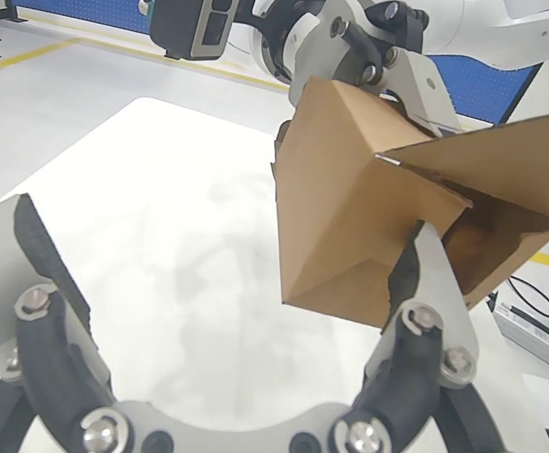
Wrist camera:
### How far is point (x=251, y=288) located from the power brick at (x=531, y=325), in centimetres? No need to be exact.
138 cm

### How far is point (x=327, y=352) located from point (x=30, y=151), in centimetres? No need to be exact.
161 cm

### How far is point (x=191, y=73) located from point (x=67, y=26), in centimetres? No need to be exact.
139 cm

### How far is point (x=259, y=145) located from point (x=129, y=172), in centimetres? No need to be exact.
25 cm

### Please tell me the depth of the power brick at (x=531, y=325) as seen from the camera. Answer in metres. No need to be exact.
1.33 m

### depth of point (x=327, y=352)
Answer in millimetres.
337 mm

